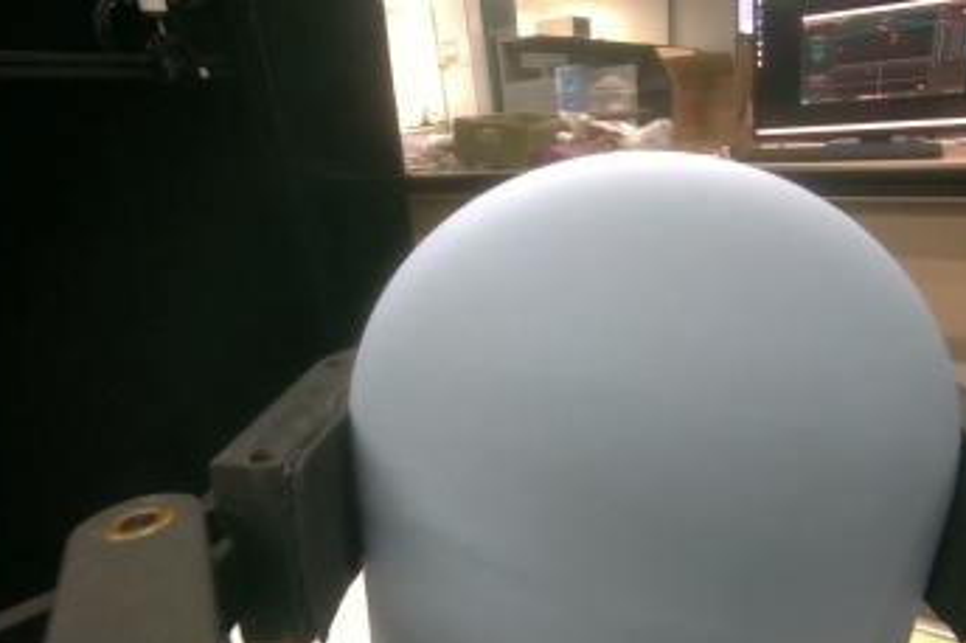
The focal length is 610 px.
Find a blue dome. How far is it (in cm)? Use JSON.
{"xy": [655, 422], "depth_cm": 6.6}
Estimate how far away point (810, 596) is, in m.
0.07
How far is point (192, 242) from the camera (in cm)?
120.8
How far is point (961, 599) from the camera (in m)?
0.07
